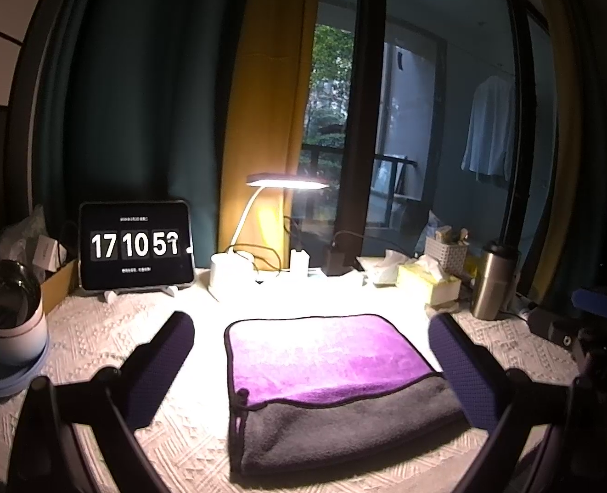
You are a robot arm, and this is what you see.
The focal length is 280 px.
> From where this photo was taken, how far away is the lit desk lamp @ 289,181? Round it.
17 in
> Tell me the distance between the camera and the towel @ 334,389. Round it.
13 in
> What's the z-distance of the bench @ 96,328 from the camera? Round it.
14 in
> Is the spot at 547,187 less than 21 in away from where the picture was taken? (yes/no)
no
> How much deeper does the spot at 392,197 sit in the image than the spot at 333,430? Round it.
89 in
